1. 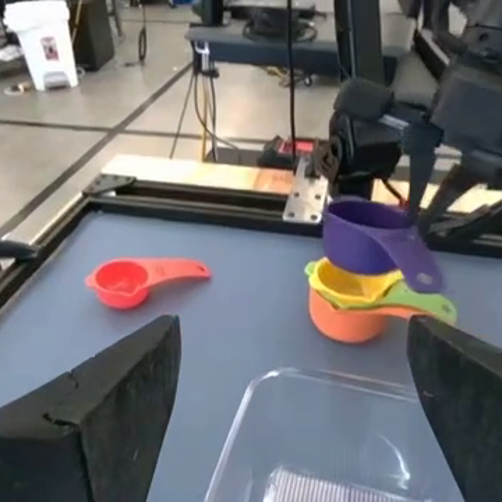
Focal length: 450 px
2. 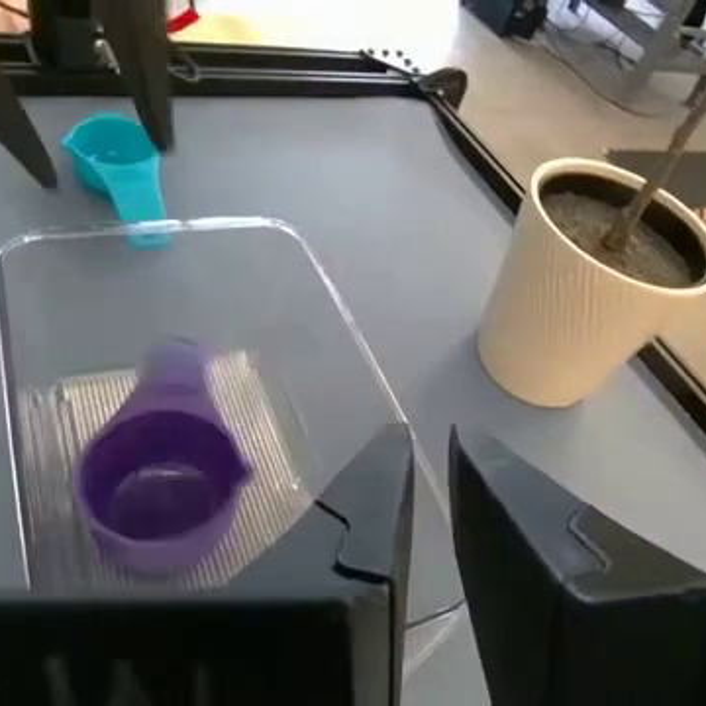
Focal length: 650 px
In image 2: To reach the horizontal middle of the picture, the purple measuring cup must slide right.
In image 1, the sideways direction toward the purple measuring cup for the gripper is right.
